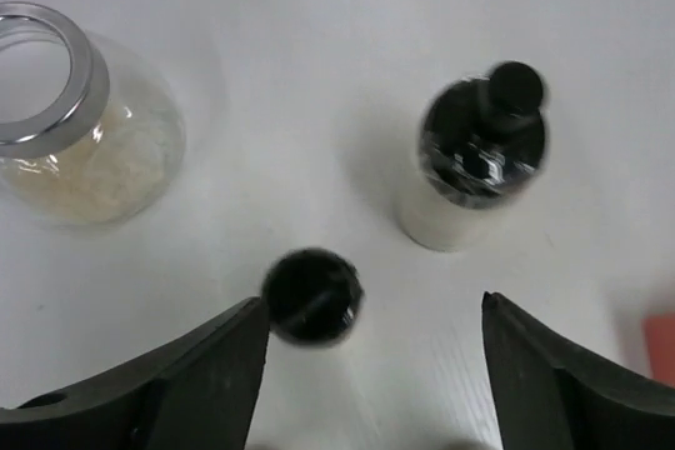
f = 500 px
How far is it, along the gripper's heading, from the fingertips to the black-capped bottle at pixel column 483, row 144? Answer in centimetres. 8.4 centimetres.
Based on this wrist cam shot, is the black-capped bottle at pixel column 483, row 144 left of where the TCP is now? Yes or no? No.
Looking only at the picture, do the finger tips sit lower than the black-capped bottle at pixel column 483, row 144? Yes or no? Yes.
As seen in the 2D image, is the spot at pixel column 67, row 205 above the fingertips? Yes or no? Yes.
